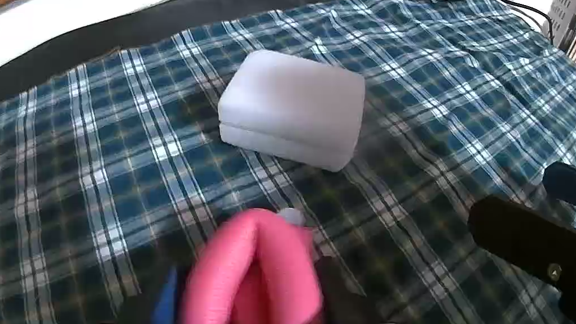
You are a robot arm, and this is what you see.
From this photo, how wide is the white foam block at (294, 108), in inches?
Approximately 2.4 inches
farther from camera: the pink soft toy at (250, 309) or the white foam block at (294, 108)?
The white foam block
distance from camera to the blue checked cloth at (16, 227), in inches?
Approximately 5.4 inches
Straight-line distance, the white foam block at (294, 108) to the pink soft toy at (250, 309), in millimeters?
Approximately 84 millimeters
